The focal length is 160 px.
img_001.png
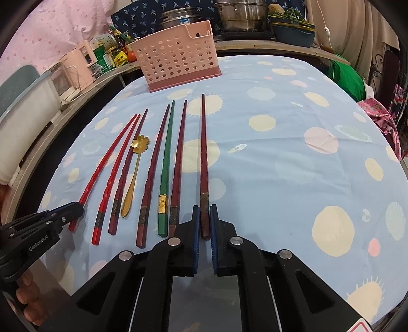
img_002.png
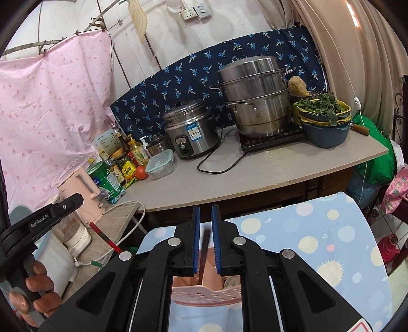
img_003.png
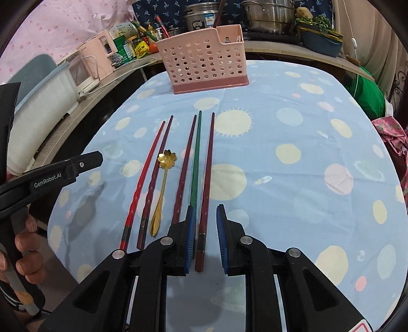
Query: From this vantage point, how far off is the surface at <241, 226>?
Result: Maybe 9.2cm.
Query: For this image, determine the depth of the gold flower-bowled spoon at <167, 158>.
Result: Estimated at 21.4cm.
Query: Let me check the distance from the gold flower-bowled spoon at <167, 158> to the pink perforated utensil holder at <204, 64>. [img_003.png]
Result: Around 22.6cm, point to point.
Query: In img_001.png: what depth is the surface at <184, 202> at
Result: I'd estimate 14.2cm.
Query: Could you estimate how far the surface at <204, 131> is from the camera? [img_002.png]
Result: 73.0cm.
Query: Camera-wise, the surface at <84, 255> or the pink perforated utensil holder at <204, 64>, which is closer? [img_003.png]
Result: the surface at <84, 255>
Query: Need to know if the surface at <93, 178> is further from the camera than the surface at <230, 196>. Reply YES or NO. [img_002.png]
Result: YES.
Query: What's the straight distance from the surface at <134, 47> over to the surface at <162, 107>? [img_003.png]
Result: ~86.9cm
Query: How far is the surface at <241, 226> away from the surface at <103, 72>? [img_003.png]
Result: They're about 84.2cm apart.
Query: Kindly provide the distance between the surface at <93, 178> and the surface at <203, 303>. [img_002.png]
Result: Around 70.5cm, point to point.
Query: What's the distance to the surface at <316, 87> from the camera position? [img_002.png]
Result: About 61.3cm.
